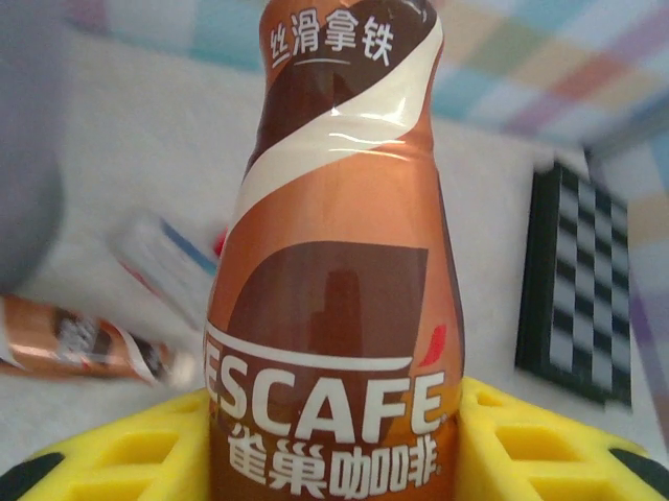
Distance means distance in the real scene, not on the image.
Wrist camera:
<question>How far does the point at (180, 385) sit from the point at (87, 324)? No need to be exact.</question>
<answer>4 inches.</answer>
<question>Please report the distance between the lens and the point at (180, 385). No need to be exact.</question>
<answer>15 inches.</answer>
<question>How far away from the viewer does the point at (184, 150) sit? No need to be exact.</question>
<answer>18 inches.</answer>
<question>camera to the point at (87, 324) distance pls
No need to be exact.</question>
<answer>13 inches.</answer>
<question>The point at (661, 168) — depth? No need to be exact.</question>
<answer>29 inches.</answer>
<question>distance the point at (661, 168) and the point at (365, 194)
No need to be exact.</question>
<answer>36 inches.</answer>
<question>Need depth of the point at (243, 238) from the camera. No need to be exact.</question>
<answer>3 inches.</answer>
